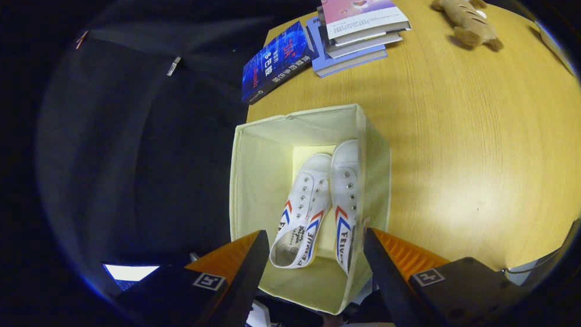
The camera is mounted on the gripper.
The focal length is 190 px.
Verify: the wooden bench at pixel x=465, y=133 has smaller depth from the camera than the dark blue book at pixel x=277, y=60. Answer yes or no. Yes
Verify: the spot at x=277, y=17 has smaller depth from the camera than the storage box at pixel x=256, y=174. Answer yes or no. No
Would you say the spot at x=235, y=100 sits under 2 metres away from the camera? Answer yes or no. Yes
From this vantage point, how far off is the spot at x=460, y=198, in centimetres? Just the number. 21.0
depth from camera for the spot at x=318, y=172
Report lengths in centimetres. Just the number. 33.1
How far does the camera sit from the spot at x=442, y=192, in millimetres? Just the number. 234
